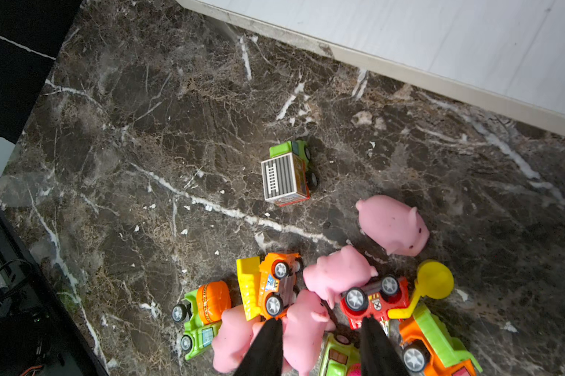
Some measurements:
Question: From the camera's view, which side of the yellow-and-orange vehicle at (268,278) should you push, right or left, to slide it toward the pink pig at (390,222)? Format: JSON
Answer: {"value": "left"}

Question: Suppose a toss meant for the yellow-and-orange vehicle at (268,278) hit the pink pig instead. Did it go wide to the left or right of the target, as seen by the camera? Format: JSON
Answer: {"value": "right"}

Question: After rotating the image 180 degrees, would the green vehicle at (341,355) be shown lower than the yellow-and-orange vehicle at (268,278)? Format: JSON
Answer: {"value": "no"}

